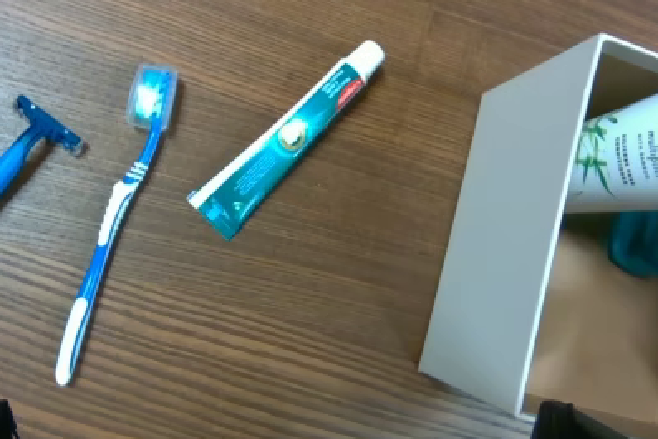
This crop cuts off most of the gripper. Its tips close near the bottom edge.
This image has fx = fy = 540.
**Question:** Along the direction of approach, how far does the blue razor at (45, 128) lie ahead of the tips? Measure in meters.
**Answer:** 0.21 meters.

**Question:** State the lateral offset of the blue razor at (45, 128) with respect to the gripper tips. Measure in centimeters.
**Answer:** Left: 12 centimeters.

